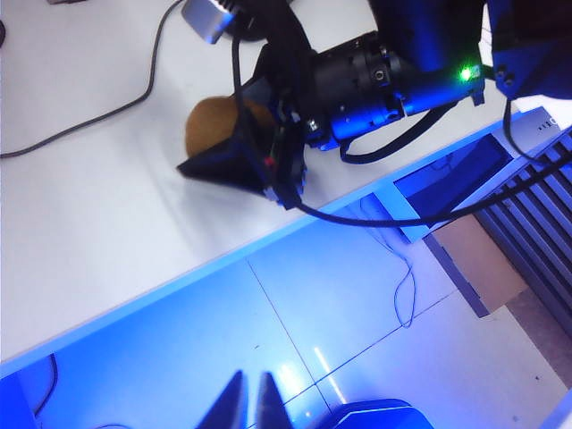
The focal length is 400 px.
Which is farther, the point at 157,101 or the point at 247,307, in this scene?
the point at 247,307

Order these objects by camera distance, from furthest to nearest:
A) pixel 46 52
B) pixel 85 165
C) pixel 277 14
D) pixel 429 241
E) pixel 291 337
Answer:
pixel 429 241 > pixel 291 337 > pixel 46 52 > pixel 85 165 > pixel 277 14

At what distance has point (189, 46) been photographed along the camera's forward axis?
362mm

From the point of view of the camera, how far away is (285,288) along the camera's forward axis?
106.2 cm

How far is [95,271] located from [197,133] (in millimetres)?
111

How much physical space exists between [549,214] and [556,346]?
0.40 m

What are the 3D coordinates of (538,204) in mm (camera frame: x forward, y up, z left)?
(1085, 30, -651)

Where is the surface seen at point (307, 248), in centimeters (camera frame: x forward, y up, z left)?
(112.5, -9.0, -3.7)

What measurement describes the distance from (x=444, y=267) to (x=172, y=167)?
1078 mm

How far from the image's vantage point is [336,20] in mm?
420

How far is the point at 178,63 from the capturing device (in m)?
0.35

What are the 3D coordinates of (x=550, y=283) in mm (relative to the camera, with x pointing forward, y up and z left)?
(1171, -196, -737)

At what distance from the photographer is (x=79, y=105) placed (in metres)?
0.31

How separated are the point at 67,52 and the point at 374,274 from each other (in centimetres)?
95.0

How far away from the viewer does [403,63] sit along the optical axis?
223 millimetres

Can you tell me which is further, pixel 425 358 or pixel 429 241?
pixel 429 241

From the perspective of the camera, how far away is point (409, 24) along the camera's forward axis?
0.20 m

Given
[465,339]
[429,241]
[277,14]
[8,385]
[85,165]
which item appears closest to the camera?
[277,14]

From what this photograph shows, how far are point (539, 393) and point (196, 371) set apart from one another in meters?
0.91

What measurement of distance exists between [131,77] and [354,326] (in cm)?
87.7

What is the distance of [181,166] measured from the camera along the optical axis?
28.0 centimetres

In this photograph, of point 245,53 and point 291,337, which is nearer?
point 245,53

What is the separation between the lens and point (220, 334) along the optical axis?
973 mm
